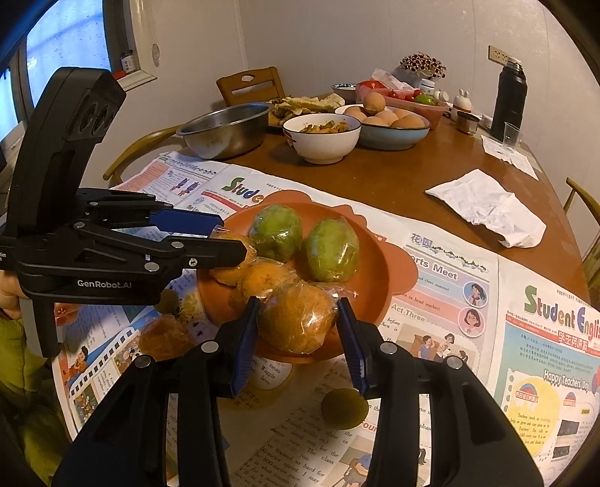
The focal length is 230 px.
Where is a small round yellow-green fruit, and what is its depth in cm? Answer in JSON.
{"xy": [344, 408], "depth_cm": 9.8}
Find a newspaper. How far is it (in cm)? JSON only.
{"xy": [278, 438], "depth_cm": 10.2}
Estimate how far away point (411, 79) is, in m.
0.677
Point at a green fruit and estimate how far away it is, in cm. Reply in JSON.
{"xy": [276, 230], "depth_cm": 17.2}
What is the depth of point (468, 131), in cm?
43.2
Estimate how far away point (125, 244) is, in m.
0.090
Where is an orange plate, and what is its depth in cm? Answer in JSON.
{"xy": [386, 271], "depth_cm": 15.0}
